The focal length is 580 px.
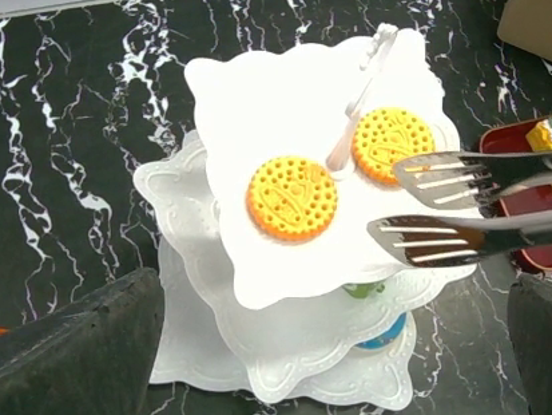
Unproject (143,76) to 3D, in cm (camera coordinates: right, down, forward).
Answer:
(-13.9, -13.9, 63.6)

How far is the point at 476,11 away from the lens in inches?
27.51

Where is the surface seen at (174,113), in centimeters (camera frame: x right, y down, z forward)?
(-10.4, -9.9, 62.3)

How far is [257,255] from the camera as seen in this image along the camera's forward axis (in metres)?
0.302

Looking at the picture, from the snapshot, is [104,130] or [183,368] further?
[104,130]

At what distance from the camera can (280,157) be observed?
31.8 centimetres

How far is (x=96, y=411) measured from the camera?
11.4 centimetres

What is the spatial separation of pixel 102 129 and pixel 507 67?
18.38 inches

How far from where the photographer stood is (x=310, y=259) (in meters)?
0.307

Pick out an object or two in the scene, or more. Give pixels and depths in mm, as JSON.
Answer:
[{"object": "tiered stand", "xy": [294, 109], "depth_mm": 334}]

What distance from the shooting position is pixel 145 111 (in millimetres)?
622

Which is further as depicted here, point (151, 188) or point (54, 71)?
point (54, 71)

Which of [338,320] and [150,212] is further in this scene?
[150,212]

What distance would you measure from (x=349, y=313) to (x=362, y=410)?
0.157m

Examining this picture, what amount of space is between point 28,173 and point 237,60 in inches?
13.21

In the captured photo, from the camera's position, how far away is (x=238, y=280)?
294 millimetres

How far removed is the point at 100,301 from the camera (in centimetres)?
11.9

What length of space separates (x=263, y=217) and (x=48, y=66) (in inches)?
16.91
